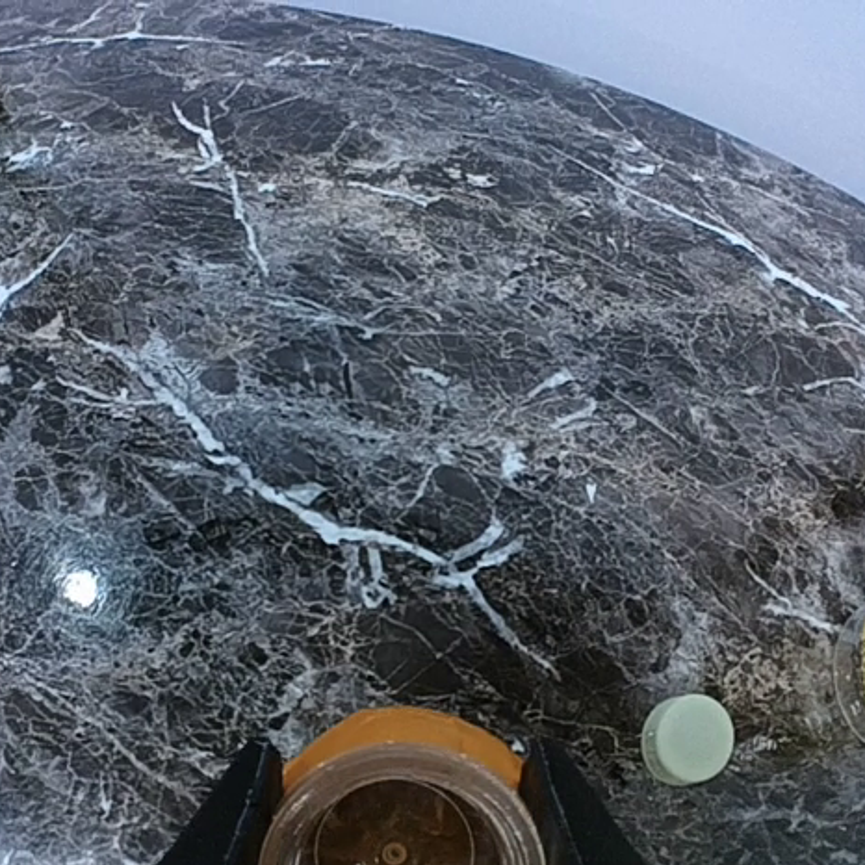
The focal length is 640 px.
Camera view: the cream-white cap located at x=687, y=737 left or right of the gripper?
Right.
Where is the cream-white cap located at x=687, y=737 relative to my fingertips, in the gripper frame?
Right by 3.6 inches; down by 2.8 inches; forward by 2.2 inches.
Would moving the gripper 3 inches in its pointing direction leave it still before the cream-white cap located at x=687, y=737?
No.
